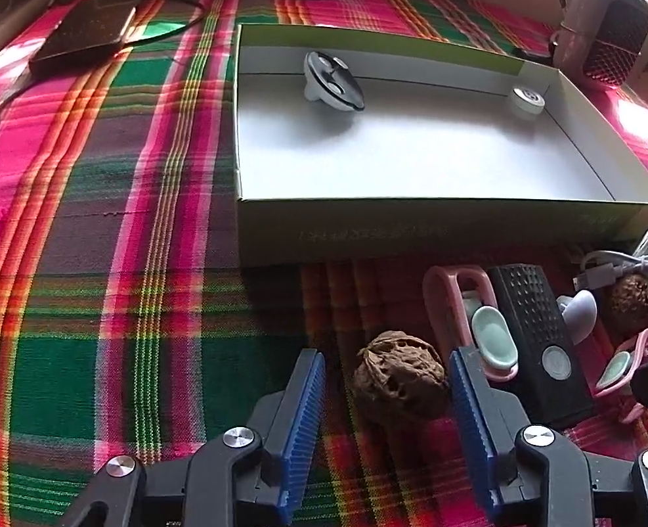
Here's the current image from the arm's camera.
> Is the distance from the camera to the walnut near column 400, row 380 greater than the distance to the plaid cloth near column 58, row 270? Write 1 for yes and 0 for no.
0
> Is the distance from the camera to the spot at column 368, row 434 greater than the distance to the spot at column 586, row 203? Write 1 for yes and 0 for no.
0
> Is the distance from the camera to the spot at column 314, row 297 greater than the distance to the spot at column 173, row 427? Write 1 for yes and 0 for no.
1
